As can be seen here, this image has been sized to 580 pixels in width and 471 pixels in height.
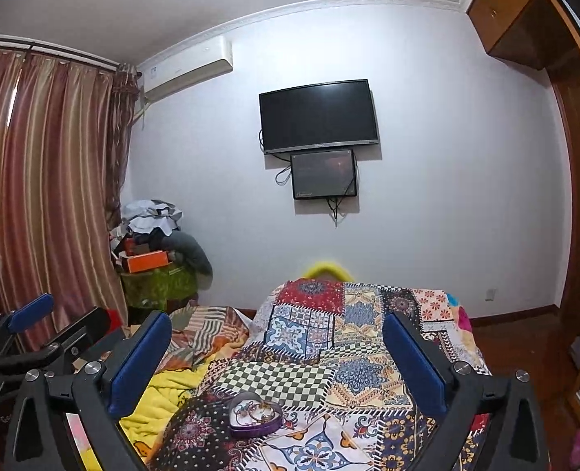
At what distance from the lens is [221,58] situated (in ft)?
4.723

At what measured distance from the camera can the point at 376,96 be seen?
4.521ft

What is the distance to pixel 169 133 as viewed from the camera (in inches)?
70.51

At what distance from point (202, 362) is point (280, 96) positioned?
1.567 meters

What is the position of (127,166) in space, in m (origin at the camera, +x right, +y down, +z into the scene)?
(-1.498, -0.657, 1.940)

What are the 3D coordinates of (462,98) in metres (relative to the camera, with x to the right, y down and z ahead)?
(1.177, -0.931, 1.216)

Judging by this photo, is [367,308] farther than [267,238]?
No

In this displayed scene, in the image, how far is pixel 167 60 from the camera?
1.551 m

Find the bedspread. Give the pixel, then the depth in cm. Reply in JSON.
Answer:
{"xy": [364, 332], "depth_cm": 72.1}

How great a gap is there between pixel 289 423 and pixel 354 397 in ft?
0.431

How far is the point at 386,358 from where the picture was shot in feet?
1.727

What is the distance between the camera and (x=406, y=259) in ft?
4.936

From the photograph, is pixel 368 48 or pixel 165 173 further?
pixel 165 173

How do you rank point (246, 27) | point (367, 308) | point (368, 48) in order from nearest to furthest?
point (367, 308) → point (368, 48) → point (246, 27)

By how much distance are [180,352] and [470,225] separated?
1.785m

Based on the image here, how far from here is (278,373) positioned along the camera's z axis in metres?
0.491

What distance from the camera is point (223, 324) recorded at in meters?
1.105

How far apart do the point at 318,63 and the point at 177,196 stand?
1.451m
